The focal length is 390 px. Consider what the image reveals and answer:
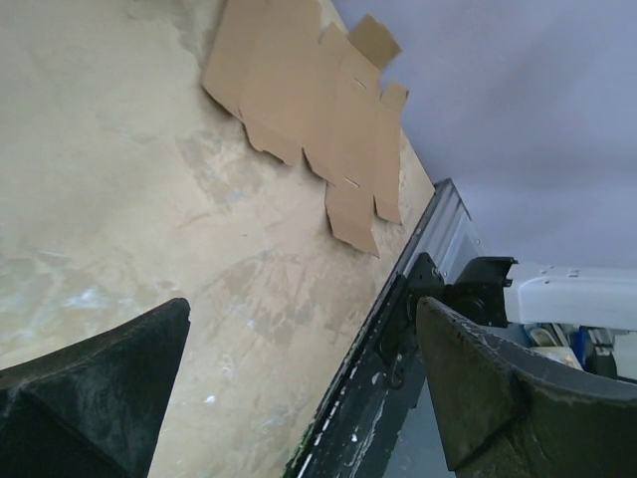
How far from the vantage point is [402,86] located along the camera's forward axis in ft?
2.13

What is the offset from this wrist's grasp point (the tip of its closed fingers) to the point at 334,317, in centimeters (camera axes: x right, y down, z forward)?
(2.2, 6.4, 31.3)

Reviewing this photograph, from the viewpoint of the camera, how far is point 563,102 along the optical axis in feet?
1.89

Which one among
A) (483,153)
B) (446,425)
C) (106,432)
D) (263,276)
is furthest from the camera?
(483,153)

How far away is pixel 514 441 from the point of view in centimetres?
7.6

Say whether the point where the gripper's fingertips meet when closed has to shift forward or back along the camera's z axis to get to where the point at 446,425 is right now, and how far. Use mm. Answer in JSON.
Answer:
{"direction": "back", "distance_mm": 33}

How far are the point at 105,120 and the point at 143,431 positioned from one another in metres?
0.29

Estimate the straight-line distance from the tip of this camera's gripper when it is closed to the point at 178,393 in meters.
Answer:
0.22

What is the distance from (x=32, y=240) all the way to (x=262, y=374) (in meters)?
0.22

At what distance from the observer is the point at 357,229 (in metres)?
0.52

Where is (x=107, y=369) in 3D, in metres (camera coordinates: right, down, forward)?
(-0.051, 0.030, 0.090)

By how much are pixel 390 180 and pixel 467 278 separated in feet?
0.68

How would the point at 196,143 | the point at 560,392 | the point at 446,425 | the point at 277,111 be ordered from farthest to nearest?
1. the point at 277,111
2. the point at 196,143
3. the point at 446,425
4. the point at 560,392

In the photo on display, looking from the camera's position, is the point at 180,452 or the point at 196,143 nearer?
the point at 180,452

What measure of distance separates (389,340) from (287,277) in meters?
0.18

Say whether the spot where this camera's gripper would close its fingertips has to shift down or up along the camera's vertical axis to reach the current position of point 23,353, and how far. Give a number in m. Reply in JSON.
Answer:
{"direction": "down", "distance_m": 0.047}

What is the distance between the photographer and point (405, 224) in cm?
61.6

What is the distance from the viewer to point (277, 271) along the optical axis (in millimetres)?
413

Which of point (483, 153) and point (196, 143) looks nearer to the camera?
point (196, 143)

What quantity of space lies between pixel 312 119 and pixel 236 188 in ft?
0.55

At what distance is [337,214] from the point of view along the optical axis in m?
0.50

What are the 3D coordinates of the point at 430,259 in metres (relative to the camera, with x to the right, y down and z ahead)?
(0.172, 0.028, 0.625)

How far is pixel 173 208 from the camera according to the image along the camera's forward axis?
34.4 cm

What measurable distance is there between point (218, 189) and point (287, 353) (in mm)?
180

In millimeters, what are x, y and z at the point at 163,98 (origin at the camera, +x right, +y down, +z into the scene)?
(-149, -134, 358)

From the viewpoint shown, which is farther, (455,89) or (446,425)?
(455,89)

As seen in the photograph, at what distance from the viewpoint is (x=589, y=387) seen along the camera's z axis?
2.59 inches
